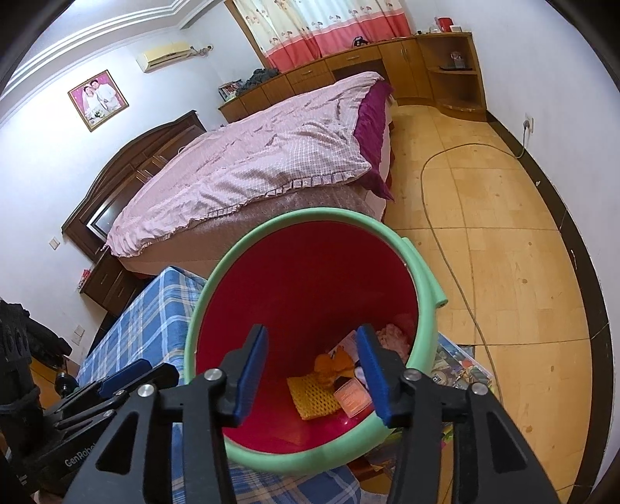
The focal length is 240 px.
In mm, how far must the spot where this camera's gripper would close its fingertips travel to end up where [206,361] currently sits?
163

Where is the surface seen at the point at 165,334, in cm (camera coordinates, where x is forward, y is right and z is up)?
(28.1, -20.5, -9.1)

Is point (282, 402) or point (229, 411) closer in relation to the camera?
point (229, 411)

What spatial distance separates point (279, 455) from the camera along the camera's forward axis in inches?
4.34

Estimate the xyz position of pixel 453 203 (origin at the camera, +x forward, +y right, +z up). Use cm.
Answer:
(94.2, 66.8, 31.0)

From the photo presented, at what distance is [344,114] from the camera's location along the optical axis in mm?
738

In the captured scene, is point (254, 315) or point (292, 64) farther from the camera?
point (292, 64)

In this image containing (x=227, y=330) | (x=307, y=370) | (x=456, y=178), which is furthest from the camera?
(x=456, y=178)

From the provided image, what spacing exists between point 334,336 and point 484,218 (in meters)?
0.892

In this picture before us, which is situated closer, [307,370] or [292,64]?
[307,370]

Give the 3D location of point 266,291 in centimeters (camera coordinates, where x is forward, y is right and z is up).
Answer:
(30.3, -5.8, -2.8)

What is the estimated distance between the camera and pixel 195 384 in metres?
0.070

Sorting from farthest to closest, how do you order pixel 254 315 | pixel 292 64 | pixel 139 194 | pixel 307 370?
pixel 292 64
pixel 139 194
pixel 307 370
pixel 254 315

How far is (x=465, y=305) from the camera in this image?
658 millimetres

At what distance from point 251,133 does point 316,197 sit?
89.9 cm

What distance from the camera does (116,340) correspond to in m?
0.344

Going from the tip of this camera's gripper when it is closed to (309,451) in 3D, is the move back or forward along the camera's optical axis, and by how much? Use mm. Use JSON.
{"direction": "back", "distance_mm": 23}

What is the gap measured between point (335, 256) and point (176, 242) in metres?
0.874

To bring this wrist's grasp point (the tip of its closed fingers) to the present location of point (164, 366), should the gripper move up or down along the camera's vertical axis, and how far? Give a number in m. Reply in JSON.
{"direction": "down", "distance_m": 0.030}

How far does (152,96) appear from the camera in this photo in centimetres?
176.0

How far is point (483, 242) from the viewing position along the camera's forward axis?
755mm

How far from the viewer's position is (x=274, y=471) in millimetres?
106

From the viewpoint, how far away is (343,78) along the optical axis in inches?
79.77

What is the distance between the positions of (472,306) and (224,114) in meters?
3.639

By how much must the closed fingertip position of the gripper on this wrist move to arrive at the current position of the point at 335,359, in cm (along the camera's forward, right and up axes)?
(23.3, 3.8, -10.8)

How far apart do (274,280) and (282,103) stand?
79.30 inches

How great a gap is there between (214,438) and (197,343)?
206mm
